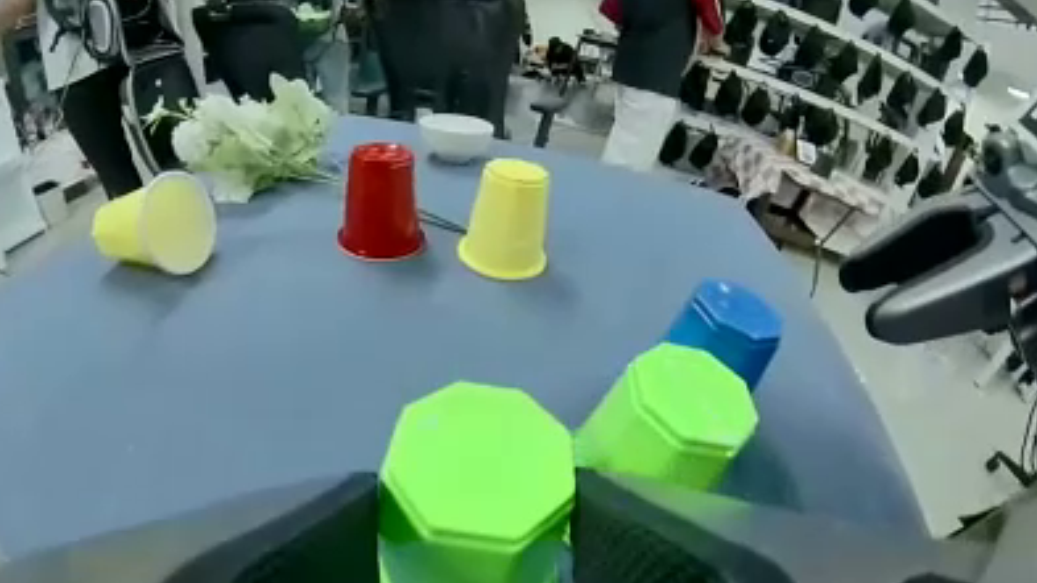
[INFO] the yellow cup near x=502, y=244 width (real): 5.6 centimetres
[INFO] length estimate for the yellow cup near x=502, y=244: 9.0 centimetres
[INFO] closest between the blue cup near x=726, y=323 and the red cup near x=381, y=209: The blue cup
